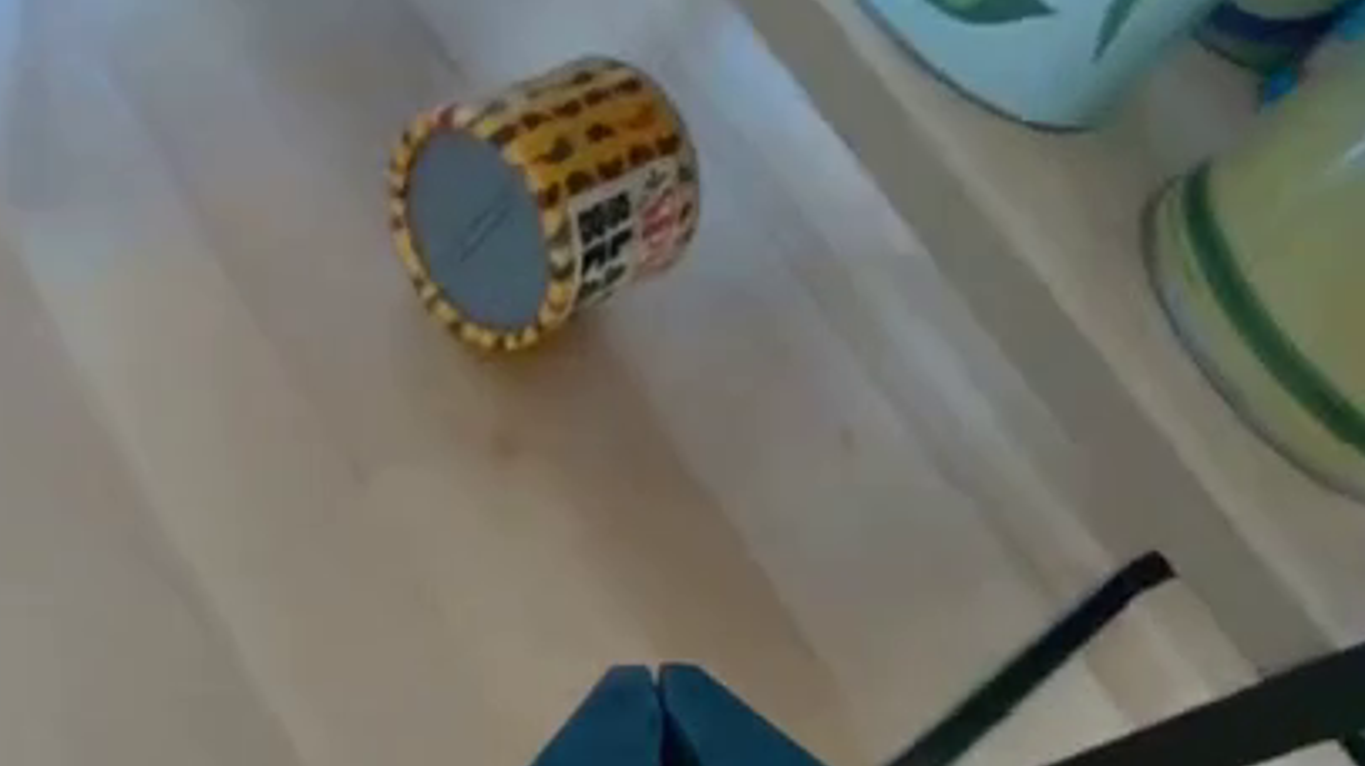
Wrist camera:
lens-to-salmon can at (542,173) distance - 26.3 centimeters
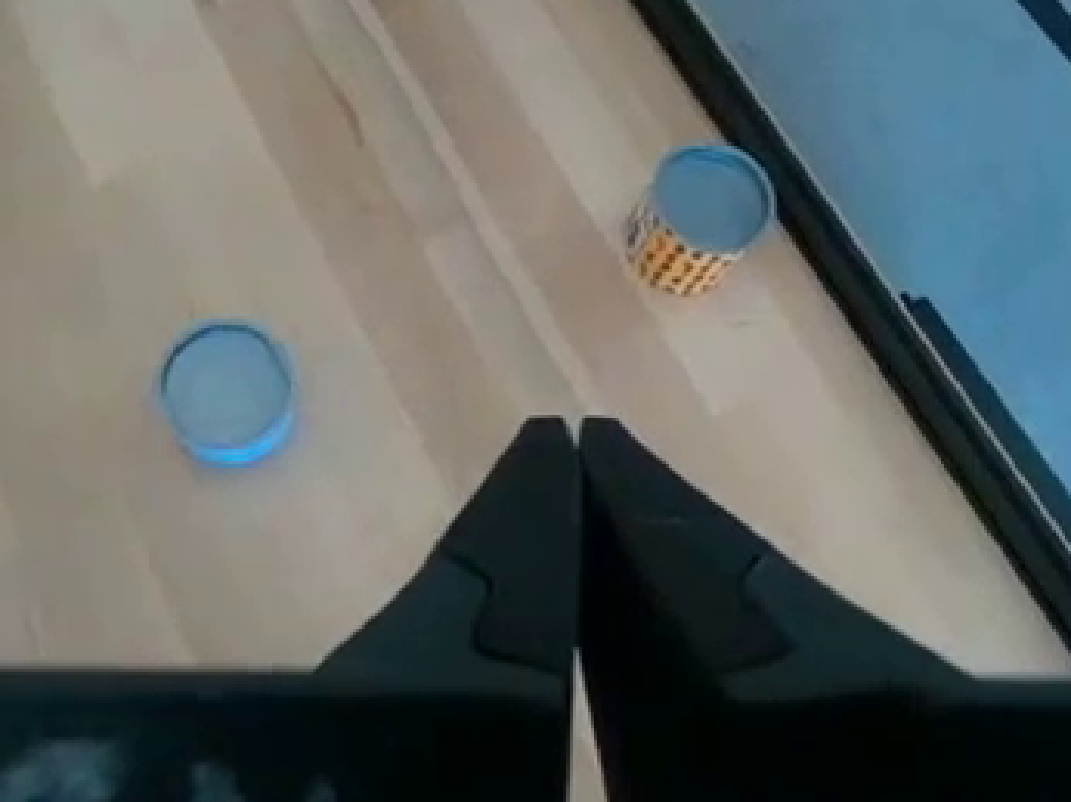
lens-to-labelled can at (701,215) distance - 51.3 centimeters
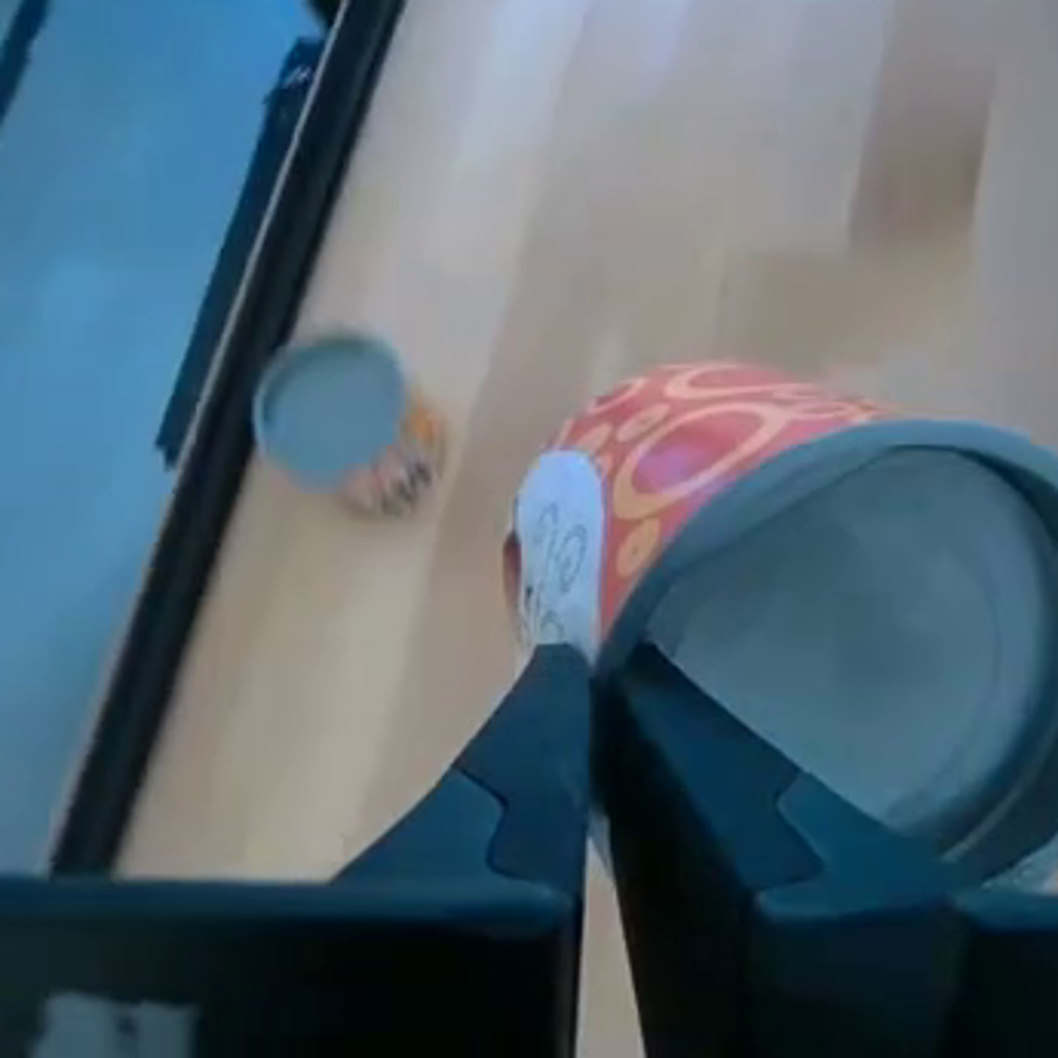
lens-to-labelled can at (351,430) distance - 39.3 centimeters
